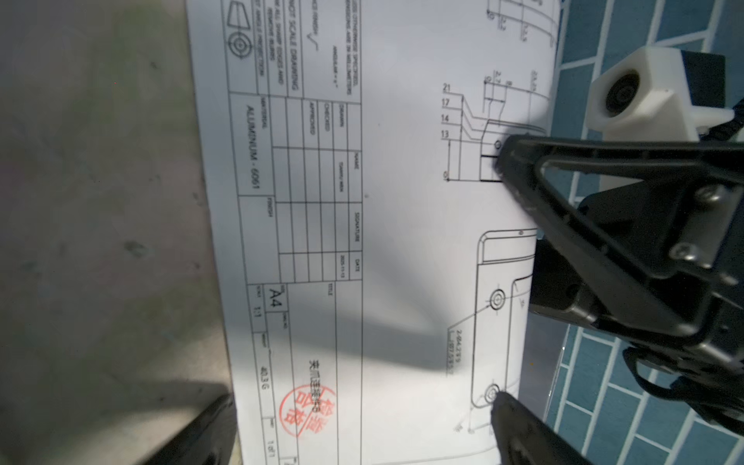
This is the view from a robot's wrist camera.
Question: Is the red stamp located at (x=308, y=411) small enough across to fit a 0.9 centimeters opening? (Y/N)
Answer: N

